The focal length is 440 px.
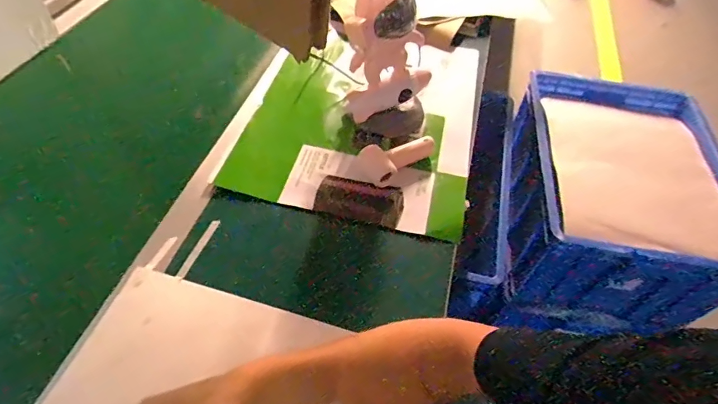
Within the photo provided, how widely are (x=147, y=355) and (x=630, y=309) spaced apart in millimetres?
1038

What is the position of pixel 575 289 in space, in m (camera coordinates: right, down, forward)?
(0.522, 0.210, 1.054)

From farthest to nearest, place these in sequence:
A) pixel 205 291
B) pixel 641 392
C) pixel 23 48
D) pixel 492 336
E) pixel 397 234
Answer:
1. pixel 23 48
2. pixel 397 234
3. pixel 205 291
4. pixel 492 336
5. pixel 641 392

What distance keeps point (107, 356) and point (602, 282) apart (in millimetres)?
1003

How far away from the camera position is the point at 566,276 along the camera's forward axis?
1042mm

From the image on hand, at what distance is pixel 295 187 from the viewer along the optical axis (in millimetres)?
670

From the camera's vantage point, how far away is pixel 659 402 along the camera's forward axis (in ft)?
1.332

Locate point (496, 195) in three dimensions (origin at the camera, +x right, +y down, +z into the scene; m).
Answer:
(0.324, -0.015, 1.030)

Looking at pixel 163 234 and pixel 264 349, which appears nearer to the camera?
pixel 264 349

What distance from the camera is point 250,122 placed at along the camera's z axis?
73.1cm

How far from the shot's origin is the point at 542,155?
111.8 centimetres

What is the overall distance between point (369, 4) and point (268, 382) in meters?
0.496

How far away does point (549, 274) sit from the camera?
3.468 feet

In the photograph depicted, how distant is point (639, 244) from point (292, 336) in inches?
35.99

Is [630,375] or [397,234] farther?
[397,234]

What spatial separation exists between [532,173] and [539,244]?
168mm

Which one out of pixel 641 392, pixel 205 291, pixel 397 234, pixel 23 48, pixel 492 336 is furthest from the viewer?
pixel 23 48

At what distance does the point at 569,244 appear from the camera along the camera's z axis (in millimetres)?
978

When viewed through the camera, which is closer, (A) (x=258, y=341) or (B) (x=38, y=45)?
(A) (x=258, y=341)

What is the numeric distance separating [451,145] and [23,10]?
88.2 centimetres

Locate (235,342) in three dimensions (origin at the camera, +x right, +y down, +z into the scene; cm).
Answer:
(-14.3, 16.4, 51.1)

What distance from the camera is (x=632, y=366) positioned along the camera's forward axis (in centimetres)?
40.9

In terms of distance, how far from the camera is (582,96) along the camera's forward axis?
5.646 feet
